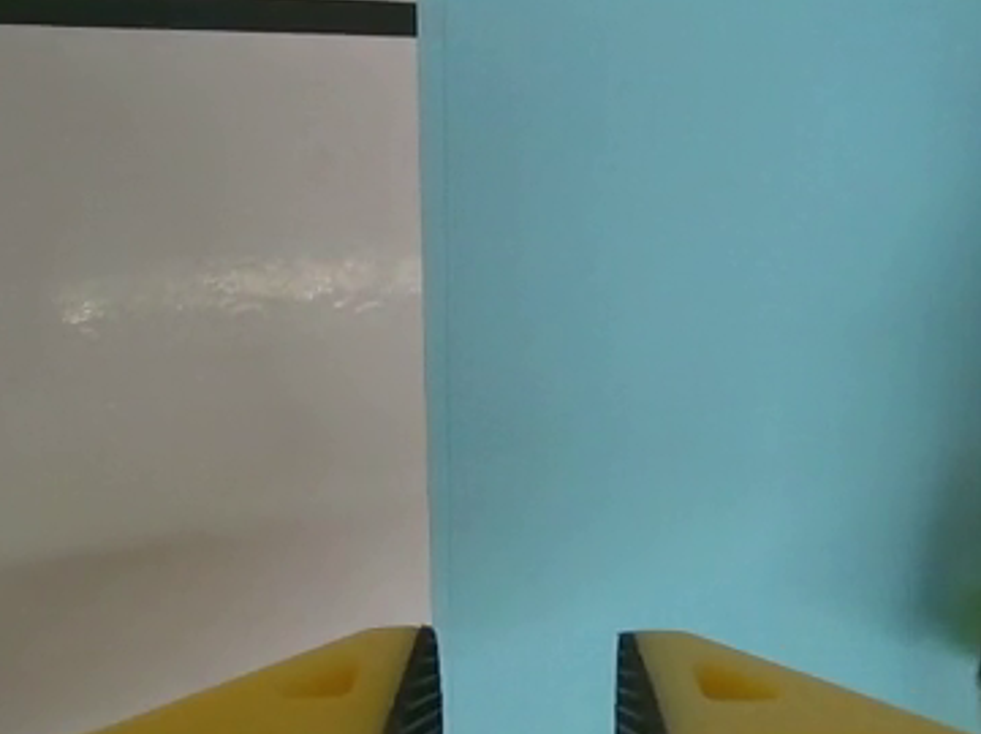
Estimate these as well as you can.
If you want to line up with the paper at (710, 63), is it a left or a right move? right
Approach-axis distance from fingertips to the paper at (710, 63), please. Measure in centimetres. 7.3
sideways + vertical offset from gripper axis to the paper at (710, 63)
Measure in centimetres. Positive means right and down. 2.4, -3.5
